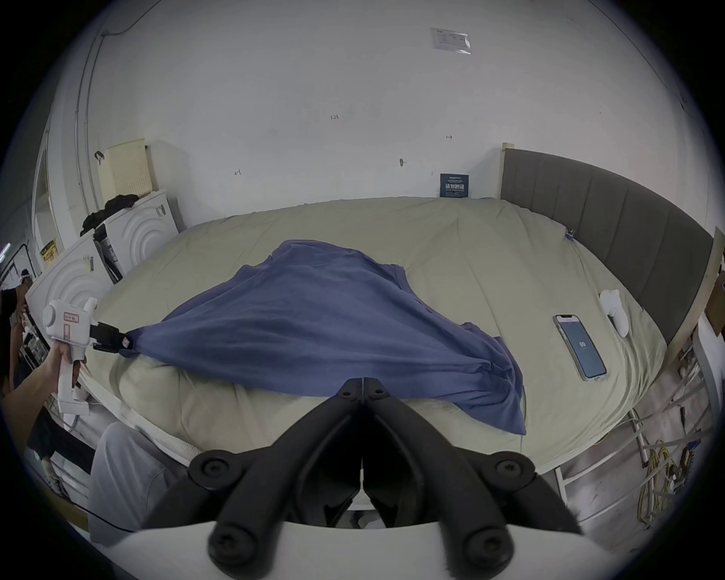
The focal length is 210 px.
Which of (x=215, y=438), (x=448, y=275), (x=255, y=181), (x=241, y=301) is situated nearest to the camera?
(x=215, y=438)

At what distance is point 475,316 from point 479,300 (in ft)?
0.156

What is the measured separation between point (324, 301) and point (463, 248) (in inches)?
14.98

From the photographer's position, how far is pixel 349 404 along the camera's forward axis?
83 mm

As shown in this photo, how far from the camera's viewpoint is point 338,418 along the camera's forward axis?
0.242 feet

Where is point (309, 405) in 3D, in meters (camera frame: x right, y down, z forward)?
(-0.065, 0.141, 0.234)

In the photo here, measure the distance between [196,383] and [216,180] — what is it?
1.384 meters

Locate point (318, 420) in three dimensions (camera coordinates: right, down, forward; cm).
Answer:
(-1.7, 4.9, 7.0)

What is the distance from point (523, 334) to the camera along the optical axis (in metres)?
0.285

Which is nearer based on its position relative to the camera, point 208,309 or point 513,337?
point 513,337

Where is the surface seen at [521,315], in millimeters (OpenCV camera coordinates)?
(287, 46, 318)

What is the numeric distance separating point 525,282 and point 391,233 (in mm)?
384

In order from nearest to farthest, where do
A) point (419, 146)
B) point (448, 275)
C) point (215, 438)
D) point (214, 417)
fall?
point (215, 438), point (214, 417), point (448, 275), point (419, 146)

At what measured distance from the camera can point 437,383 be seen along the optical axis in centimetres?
21.9

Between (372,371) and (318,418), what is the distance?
0.602ft

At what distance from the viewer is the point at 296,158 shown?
40.17 inches

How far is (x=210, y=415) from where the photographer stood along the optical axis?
8.19 inches

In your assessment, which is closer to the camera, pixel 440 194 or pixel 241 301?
pixel 241 301

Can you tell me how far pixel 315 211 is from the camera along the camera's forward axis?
2.993ft

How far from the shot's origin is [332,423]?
0.070 metres

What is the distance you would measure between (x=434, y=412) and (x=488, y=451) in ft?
0.275

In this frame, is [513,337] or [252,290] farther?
[252,290]

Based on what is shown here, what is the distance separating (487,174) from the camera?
39.76 inches
